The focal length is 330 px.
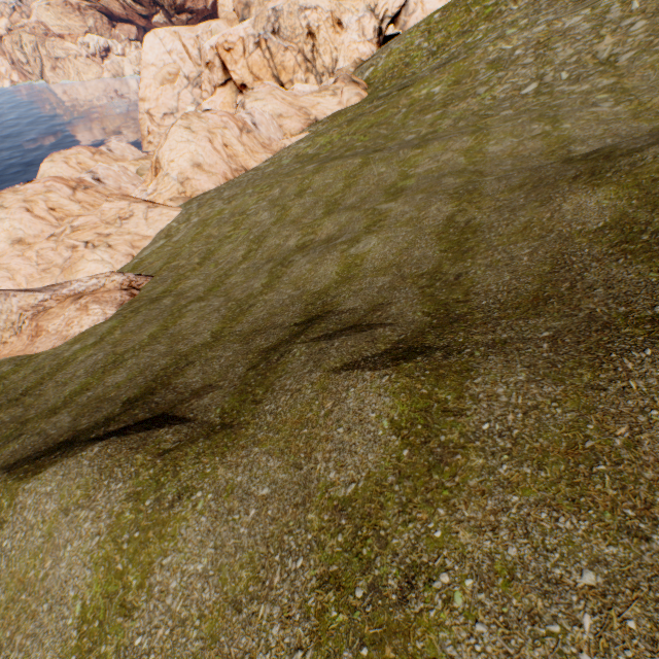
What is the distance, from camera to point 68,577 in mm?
4309

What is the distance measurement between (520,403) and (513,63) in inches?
1283

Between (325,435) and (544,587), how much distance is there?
105 inches

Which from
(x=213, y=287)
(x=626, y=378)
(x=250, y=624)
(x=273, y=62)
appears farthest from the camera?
(x=273, y=62)

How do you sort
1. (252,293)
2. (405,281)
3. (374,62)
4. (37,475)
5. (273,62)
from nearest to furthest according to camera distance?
1. (37,475)
2. (405,281)
3. (252,293)
4. (374,62)
5. (273,62)

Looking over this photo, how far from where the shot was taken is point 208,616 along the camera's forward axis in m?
3.46

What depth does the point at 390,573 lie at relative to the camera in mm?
3055

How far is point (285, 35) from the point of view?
189ft

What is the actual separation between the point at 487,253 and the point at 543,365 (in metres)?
4.19

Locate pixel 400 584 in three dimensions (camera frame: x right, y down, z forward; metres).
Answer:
(0.63, 2.29, 2.96)

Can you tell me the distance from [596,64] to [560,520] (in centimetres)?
2880

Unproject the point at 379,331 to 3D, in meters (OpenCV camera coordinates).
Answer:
(0.97, 0.03, 6.37)

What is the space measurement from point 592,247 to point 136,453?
8537 mm

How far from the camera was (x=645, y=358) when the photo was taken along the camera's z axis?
362 centimetres

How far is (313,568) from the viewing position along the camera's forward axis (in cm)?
337

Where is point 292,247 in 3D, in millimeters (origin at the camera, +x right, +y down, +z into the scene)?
(-1595, -3571, 14375)

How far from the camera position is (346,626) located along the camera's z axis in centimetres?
290

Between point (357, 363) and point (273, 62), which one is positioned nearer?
point (357, 363)

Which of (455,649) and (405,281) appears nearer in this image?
(455,649)

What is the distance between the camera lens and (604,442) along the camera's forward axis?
309 centimetres

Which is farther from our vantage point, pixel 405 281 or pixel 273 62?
pixel 273 62

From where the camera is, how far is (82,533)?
4445 millimetres

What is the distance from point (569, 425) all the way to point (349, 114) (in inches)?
1680
